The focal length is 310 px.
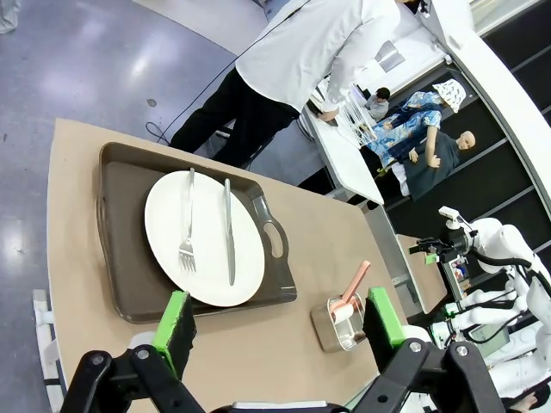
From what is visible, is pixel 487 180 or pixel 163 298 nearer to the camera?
pixel 163 298

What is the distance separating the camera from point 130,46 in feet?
5.764

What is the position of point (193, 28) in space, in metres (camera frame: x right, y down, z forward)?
(-0.757, -1.701, 2.507)

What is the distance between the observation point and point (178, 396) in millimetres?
74

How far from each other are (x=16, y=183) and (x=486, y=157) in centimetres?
493.1

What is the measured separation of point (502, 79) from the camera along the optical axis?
324.7 centimetres

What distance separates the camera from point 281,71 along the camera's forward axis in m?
1.012

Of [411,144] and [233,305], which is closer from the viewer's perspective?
[233,305]

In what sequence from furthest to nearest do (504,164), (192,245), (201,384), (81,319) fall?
1. (504,164)
2. (192,245)
3. (201,384)
4. (81,319)

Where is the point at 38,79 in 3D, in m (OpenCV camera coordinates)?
(-1.148, -0.641, 1.111)

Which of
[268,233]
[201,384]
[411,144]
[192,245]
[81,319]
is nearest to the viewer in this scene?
[81,319]

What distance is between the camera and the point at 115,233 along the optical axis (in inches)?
16.14

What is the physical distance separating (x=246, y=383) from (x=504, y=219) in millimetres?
4423

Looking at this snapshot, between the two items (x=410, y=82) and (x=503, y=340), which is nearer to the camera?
(x=503, y=340)

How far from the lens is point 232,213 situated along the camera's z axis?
1.994 ft

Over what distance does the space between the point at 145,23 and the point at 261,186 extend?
6.961ft

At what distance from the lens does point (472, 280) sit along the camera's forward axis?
3907 mm

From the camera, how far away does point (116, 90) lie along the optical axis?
150.6 centimetres

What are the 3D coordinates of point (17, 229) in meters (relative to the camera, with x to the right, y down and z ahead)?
(-0.910, 0.064, 0.841)

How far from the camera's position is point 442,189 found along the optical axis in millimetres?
4217

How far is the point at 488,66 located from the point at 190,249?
4766mm

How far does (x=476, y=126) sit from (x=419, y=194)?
2.091 metres

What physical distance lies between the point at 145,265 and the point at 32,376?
2.537 feet
